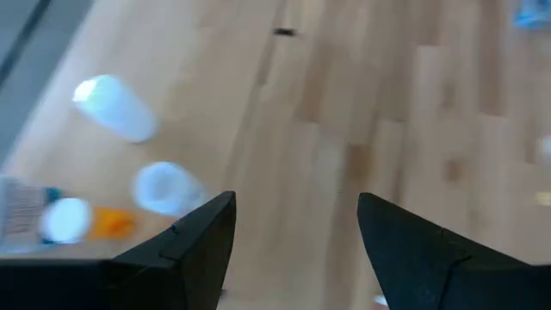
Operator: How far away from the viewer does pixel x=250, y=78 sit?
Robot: about 26.8 cm
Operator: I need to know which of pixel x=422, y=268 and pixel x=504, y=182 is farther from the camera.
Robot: pixel x=504, y=182
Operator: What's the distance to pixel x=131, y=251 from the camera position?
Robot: about 6.2 cm
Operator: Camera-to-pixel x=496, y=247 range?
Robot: about 35.8 cm
